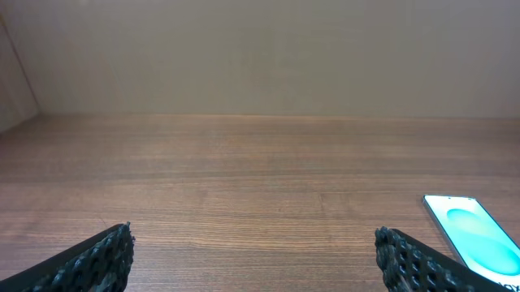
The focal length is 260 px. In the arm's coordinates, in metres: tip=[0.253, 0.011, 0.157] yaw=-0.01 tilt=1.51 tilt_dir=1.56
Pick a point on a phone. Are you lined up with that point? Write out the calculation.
Phone: at (486, 251)
Where the gripper would land if it went straight down: below the image
Error right in the image ≈ 0.254 m
Error up in the image ≈ 0.129 m
Image right, in the arm's axes = (cos(yaw), sin(yaw)) = (cos(-0.01), sin(-0.01)) = (1.000, -0.010)
Image up, in the arm's axes = (-sin(yaw), cos(yaw)) = (0.010, 1.000)
Move = error right × image right + error up × image up = 0.254 × (1.000, -0.010) + 0.129 × (0.010, 1.000) = (0.255, 0.126) m
Target = tip + move = (0.253, 0.011) + (0.255, 0.126) = (0.508, 0.137) m
Distance to move = √(0.255² + 0.126²) = 0.284 m
Lined up (within 0.02 m)? 0.284 ≥ 0.02, so no
